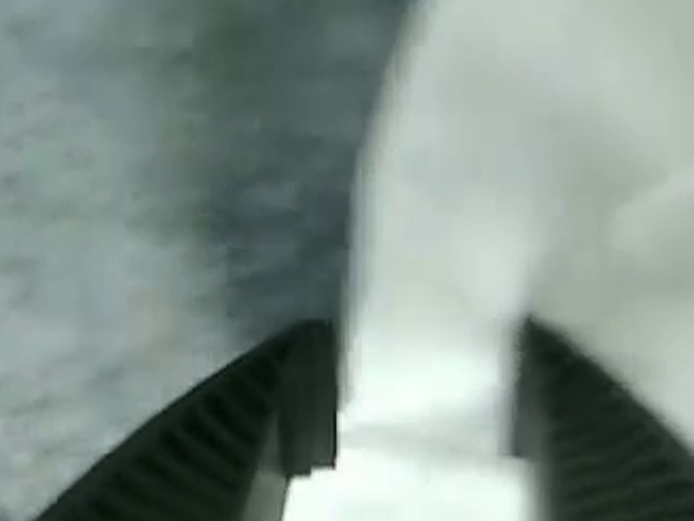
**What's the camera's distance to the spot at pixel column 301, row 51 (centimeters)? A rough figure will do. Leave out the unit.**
11

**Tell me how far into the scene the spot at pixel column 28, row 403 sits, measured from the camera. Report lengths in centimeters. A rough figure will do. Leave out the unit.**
13

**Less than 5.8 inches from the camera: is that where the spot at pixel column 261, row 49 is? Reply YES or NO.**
YES

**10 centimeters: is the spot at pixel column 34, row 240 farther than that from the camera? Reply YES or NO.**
YES

